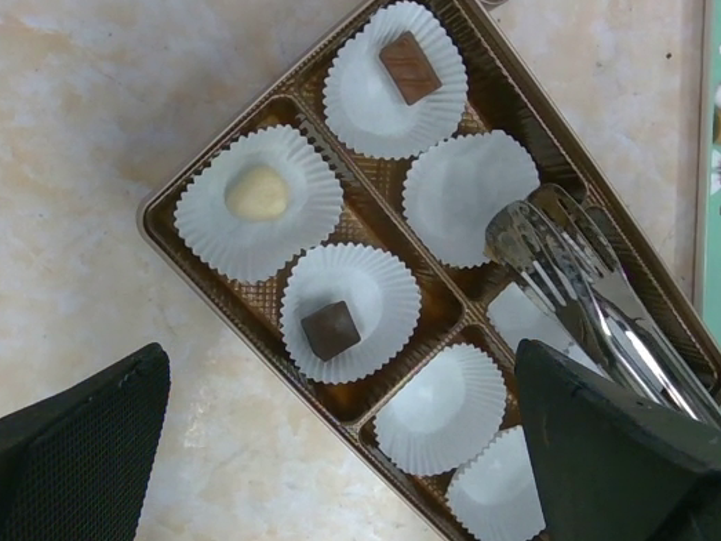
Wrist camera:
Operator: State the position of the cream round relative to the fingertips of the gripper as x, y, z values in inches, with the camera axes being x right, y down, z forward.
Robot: (-1.8, -2.6, 6.9)
